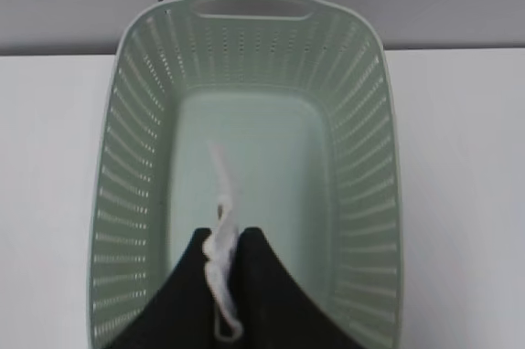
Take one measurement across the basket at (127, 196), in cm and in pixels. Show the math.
Physical size ≈ 16.6 cm
Edge pixels: (98, 164), (398, 177)
Size in the image = √((398 − 98)² + (177 − 164)²) = 300 px
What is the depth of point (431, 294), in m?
0.292
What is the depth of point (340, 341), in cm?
7.1
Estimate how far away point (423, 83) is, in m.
0.326
